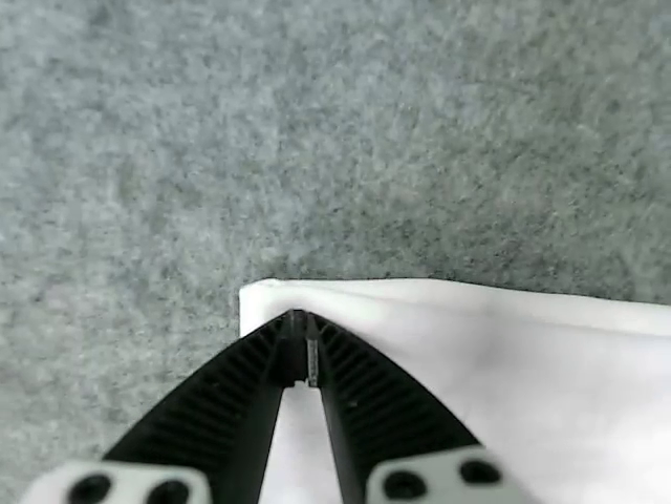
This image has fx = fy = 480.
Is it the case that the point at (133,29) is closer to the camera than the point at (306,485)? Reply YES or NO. YES
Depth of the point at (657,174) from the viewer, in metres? 0.120
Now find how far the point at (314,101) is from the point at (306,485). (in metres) 0.110
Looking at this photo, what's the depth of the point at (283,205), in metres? 0.119
